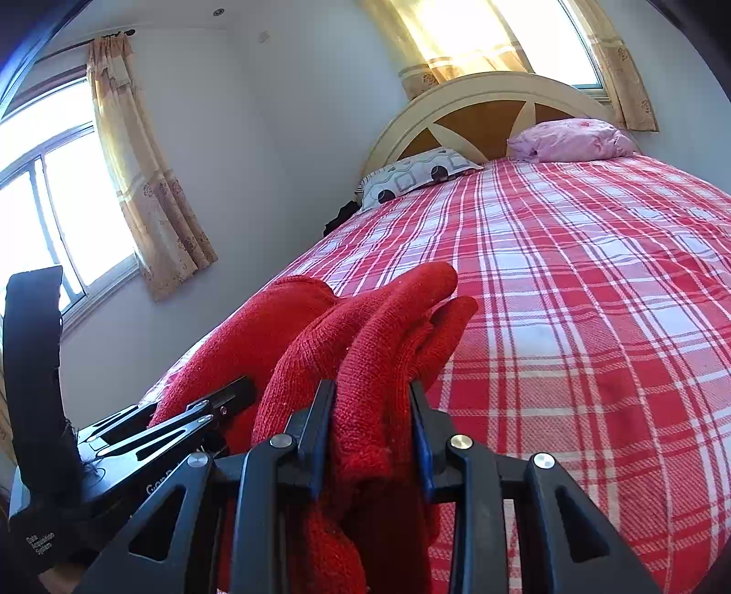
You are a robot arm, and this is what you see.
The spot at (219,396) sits 14 centimetres from the camera.
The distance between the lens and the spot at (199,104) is 118 centimetres.
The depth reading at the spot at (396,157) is 153 centimetres.
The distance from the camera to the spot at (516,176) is 79 centimetres.
